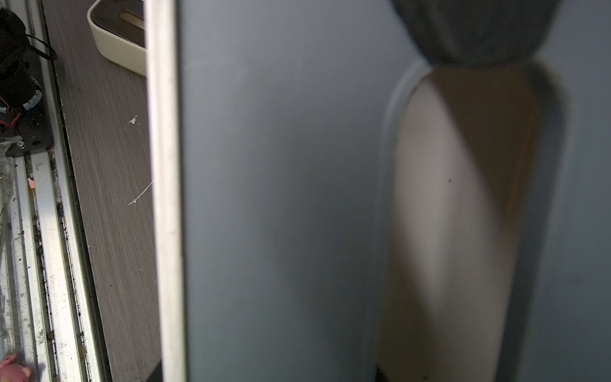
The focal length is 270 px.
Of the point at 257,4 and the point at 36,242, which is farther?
the point at 36,242

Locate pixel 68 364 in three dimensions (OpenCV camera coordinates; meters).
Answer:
(-0.289, 0.197, 0.300)

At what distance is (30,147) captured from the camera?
35.5 cm

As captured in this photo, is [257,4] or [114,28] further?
[114,28]

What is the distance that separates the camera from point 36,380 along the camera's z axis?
0.284 m

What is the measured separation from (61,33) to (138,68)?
179mm

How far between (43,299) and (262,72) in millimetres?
452

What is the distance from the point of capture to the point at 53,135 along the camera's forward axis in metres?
0.380

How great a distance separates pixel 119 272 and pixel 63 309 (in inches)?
2.84

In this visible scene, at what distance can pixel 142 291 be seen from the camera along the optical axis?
356mm

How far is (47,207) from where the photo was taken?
34.5cm

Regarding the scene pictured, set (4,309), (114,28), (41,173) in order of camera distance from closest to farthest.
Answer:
(4,309)
(41,173)
(114,28)

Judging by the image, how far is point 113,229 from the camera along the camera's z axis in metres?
0.368

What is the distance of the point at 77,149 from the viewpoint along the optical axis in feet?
1.272

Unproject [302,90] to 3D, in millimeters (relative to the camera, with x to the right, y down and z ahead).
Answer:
(-1, -16, 45)

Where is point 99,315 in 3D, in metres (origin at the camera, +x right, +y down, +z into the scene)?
(-0.274, 0.154, 0.331)

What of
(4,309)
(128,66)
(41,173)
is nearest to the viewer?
(4,309)

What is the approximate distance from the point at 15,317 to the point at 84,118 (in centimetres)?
28.7

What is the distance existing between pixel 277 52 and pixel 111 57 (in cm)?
56.2

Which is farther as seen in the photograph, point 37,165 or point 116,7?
point 116,7

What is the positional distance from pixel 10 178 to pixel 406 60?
1.740 ft

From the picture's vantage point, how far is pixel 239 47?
4.2 cm

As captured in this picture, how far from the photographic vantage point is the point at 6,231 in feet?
1.040
